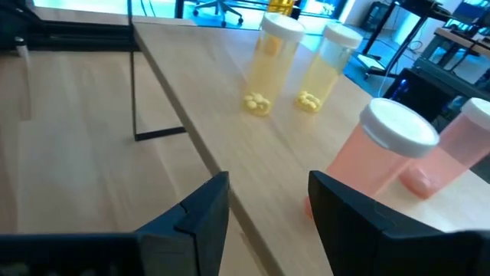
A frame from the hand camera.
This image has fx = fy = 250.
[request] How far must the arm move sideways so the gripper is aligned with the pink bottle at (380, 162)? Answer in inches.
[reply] It's 1.4 inches to the right.
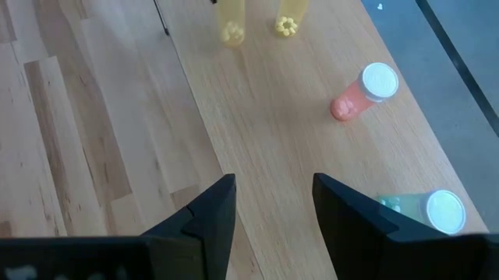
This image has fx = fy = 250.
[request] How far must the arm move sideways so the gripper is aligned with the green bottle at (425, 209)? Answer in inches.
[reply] It's 3.8 inches to the right.
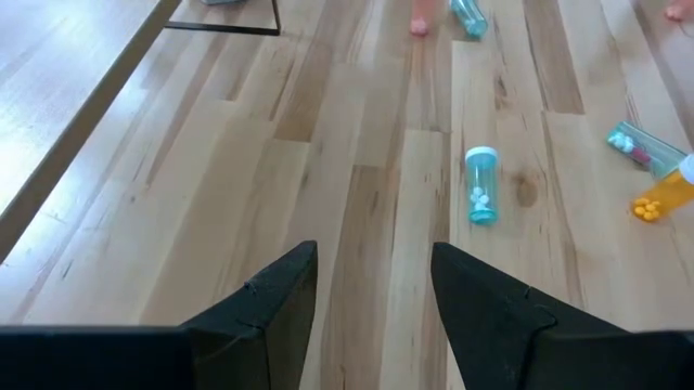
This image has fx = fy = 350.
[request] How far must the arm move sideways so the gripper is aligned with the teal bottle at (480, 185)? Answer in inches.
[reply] It's 3.9 inches to the right.
